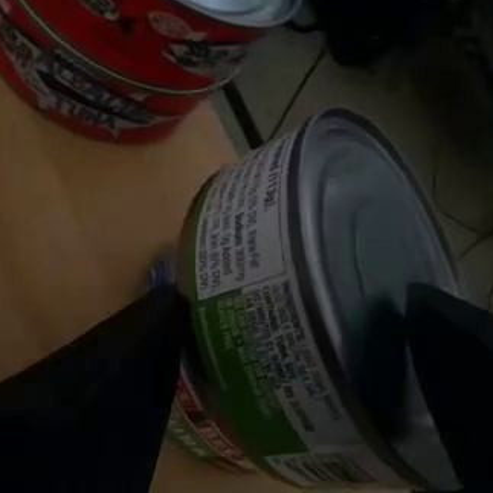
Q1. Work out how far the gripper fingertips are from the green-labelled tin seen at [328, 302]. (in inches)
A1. 0.9 inches

